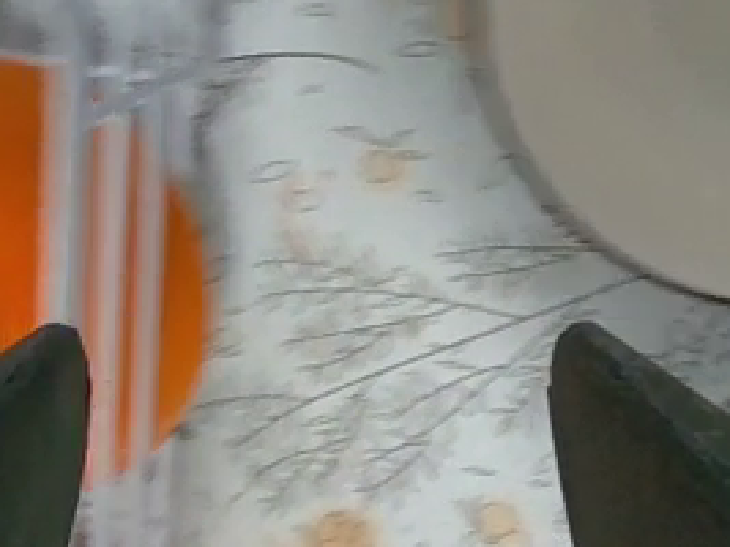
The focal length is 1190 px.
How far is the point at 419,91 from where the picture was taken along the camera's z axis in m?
0.289

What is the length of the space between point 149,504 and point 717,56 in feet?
0.686

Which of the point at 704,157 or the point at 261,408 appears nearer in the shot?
the point at 704,157

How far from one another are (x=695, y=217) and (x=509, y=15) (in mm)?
51

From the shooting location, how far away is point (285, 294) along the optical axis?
12.31 inches

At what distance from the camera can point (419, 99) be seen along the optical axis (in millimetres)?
289

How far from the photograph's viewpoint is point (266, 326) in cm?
31.7

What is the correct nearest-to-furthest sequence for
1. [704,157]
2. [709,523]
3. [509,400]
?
[709,523]
[704,157]
[509,400]

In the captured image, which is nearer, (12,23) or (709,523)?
(709,523)

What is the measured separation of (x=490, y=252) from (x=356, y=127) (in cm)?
4.6

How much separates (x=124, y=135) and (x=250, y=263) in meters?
0.054

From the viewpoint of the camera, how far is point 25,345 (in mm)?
131

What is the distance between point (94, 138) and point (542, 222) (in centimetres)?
10.9

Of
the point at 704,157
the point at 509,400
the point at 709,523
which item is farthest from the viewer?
the point at 509,400

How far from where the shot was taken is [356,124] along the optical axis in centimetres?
29.5

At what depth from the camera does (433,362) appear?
0.307 m

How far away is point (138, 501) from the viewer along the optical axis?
1.126ft

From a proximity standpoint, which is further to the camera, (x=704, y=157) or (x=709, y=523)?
(x=704, y=157)

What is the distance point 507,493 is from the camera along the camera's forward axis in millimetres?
312

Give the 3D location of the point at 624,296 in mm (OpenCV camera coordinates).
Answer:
(62, 5, 289)

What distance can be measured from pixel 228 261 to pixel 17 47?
81mm

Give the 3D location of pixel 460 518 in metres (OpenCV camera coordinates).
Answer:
(0.025, 0.064, 0.317)

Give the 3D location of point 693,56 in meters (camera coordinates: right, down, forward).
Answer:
(0.059, -0.040, 0.214)
